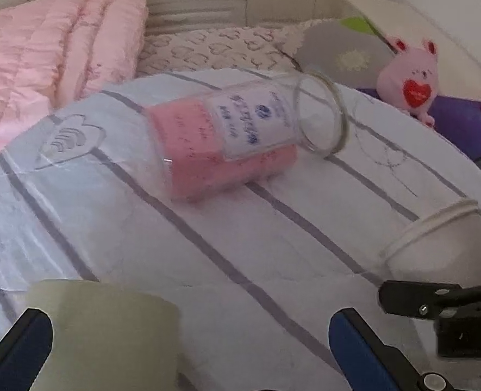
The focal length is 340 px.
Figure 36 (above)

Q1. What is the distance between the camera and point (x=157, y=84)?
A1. Point (x=157, y=84) lies at roughly 316 mm from the camera.

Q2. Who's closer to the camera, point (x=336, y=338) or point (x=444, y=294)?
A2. Measured from the camera, the closer of point (x=336, y=338) and point (x=444, y=294) is point (x=336, y=338).

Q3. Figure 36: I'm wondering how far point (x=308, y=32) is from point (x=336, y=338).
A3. The vector from point (x=336, y=338) to point (x=308, y=32) has a length of 1204 mm.

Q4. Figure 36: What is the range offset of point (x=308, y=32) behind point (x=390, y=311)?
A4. Along the optical axis, point (x=308, y=32) is offset behind point (x=390, y=311) by 938 mm.

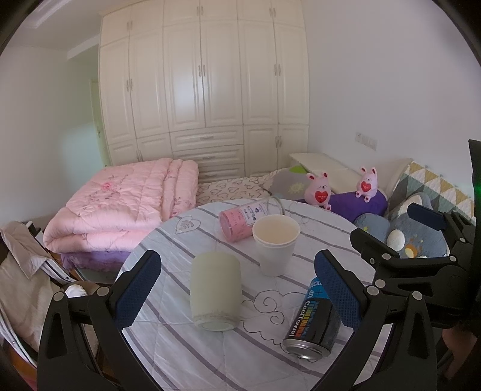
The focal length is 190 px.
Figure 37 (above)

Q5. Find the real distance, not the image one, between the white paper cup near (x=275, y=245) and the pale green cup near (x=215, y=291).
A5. The white paper cup near (x=275, y=245) and the pale green cup near (x=215, y=291) are 101 mm apart.

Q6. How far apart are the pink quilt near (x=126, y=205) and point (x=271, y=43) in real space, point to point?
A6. A string stretched from the pink quilt near (x=126, y=205) to point (x=271, y=43) would measure 2013 mm.

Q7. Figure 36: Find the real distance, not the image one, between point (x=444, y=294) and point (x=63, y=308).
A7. The Euclidean distance from point (x=444, y=294) to point (x=63, y=308) measures 163 mm.

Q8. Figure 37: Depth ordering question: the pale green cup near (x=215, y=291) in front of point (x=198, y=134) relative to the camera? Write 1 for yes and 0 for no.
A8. 1

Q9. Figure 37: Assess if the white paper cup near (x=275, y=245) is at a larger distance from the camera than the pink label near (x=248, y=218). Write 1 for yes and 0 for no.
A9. 0

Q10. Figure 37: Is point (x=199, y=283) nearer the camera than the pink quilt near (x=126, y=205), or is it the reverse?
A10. Between point (x=199, y=283) and the pink quilt near (x=126, y=205), the lens is nearest to point (x=199, y=283).

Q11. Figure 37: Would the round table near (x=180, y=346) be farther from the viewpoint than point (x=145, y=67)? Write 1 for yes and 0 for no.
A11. 0

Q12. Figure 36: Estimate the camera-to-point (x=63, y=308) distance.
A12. The range from the camera to point (x=63, y=308) is 109 mm.

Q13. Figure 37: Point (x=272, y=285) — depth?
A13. The z-distance from the camera to point (x=272, y=285) is 277 mm.

